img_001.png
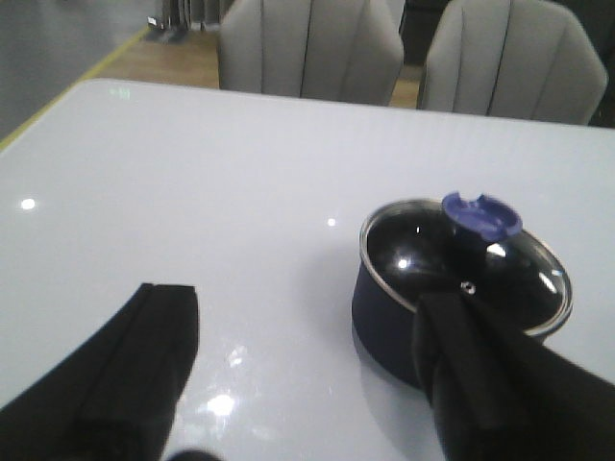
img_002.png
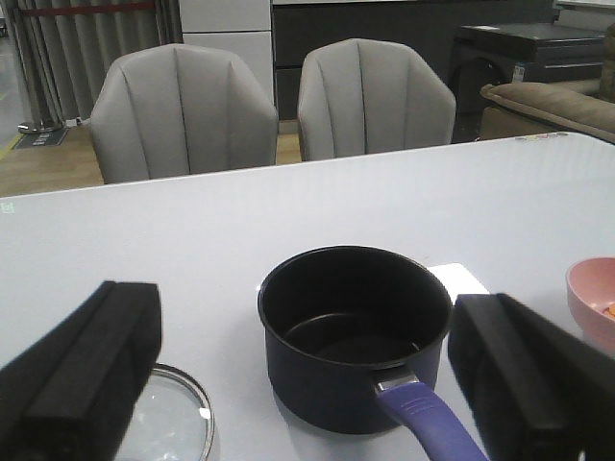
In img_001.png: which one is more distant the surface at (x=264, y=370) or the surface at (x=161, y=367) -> the surface at (x=264, y=370)
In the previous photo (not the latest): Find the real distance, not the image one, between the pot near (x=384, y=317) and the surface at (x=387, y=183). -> roughly 0.322 metres
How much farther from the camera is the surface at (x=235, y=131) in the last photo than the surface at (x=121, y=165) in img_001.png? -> 0.722 metres
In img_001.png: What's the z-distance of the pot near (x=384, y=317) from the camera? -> roughly 0.370 metres
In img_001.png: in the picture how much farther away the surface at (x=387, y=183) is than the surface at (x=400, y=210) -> roughly 0.206 metres
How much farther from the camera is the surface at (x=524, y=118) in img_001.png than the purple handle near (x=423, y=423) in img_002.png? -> 1.062 metres
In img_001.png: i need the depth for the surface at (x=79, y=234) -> roughly 0.502 metres
